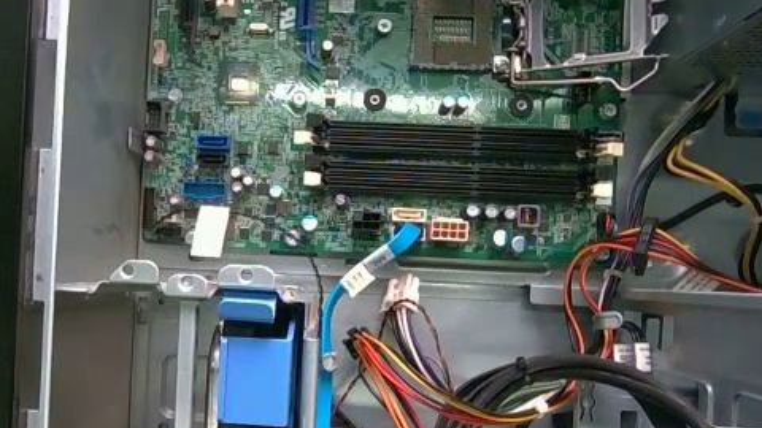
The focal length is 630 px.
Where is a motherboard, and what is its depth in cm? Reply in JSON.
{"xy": [346, 32], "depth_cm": 32.9}
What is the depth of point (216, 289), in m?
0.192
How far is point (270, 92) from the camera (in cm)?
33.1
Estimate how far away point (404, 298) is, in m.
0.318
